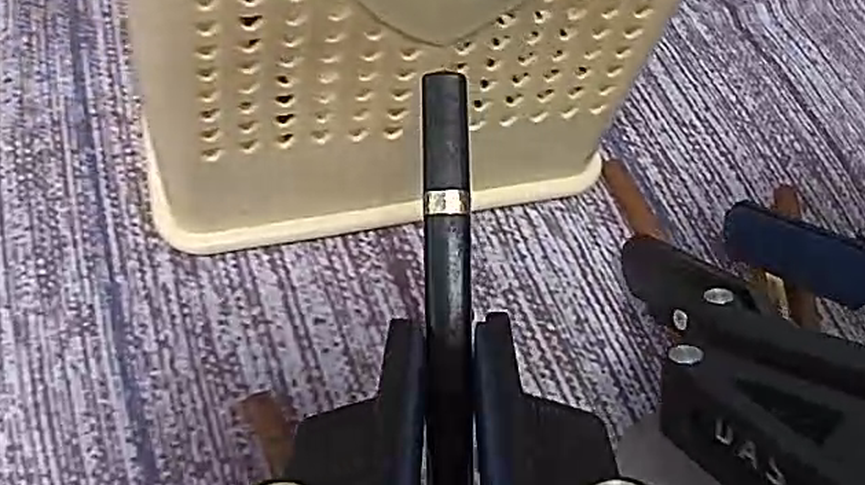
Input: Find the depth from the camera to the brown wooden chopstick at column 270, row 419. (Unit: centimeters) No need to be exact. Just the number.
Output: 19
